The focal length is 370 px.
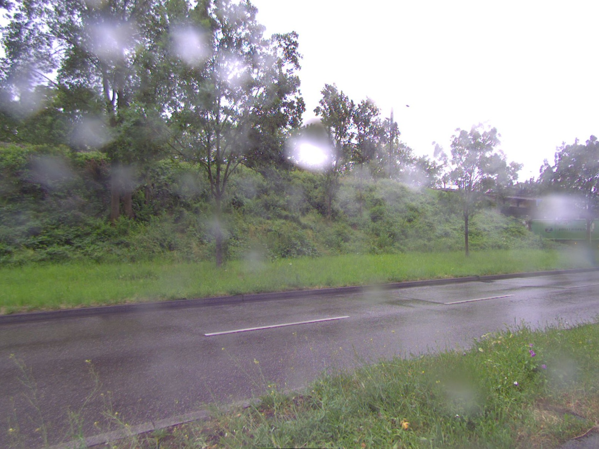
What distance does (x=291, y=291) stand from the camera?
1049 cm

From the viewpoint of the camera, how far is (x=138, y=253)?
14670mm

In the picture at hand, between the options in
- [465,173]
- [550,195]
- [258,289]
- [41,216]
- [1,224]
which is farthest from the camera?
[550,195]

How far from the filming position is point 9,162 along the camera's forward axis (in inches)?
694

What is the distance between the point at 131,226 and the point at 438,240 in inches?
712

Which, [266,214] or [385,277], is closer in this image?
[385,277]

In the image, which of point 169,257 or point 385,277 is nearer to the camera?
point 385,277

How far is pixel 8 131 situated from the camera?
140 feet

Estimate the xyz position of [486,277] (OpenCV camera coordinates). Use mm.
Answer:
(7410, 2010, 14651)

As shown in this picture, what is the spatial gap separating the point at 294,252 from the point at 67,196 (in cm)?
1044

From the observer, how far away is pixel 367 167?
263ft

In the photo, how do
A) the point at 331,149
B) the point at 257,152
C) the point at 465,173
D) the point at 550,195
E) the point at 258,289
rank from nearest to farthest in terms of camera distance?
1. the point at 258,289
2. the point at 257,152
3. the point at 465,173
4. the point at 331,149
5. the point at 550,195

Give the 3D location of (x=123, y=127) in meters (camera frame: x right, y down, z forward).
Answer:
(-4.73, -2.50, 9.93)

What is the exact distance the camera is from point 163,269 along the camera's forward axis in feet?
40.7

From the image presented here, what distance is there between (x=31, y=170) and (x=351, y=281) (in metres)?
16.1

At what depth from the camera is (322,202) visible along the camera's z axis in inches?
971

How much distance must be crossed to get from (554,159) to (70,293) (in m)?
32.5

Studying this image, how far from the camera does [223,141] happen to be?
43.0 ft

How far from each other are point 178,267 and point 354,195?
17.8m

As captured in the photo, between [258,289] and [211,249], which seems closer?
[258,289]

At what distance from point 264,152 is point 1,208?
1194cm

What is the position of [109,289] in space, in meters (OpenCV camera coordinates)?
(-4.57, 1.50, 8.83)

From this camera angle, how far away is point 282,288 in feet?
34.0
